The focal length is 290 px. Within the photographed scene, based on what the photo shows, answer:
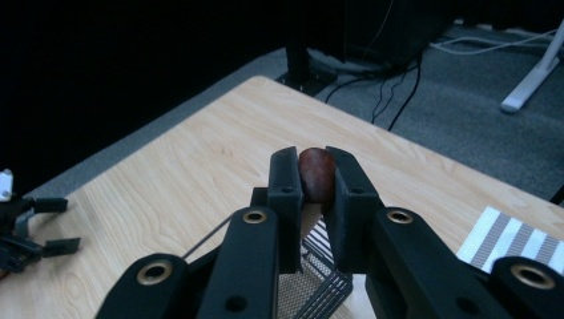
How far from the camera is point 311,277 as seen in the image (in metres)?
0.331

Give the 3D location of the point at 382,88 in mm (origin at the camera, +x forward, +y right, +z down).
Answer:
(1566, 547, -385)

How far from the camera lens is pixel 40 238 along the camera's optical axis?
0.435 metres

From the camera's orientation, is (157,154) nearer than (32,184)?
Yes

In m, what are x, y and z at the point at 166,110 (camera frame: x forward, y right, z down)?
(1.515, -0.601, -0.253)

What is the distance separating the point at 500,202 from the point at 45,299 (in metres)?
0.585

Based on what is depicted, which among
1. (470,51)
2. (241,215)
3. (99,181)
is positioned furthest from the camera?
(470,51)

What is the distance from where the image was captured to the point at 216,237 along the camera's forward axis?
0.386 m

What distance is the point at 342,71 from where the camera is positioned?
66.75 inches

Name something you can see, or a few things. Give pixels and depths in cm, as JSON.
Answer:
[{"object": "wooden handle", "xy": [317, 172], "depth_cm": 9.2}]

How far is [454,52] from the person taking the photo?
168.9cm

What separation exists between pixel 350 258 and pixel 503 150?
1387 millimetres

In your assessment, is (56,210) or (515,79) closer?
(56,210)

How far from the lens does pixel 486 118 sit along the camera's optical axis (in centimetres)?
128.8

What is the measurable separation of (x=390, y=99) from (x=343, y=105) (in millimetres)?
239

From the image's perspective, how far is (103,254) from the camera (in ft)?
1.304

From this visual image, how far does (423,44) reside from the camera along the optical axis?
1643 millimetres

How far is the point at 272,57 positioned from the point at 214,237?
1685mm
